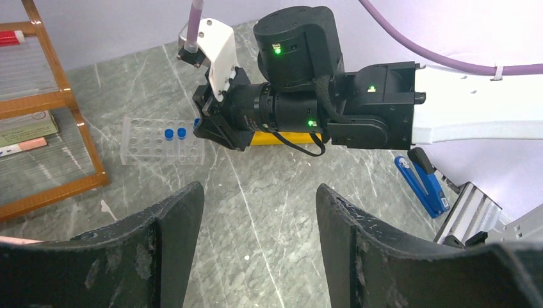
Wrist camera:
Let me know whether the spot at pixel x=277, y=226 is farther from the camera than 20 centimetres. yep
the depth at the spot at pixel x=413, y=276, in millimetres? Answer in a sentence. From the viewpoint of this photo, the spot at pixel x=413, y=276 is 49 millimetres away.
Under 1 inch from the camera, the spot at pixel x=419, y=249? nope
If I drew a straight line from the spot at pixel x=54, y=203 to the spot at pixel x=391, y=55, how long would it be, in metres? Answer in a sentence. Measured point to point, the spot at pixel x=54, y=203 and the spot at pixel x=391, y=55 are 0.731 metres apart.
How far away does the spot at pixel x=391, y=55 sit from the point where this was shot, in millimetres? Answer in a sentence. Looking through the camera, the spot at pixel x=391, y=55 is about 663 millimetres away.
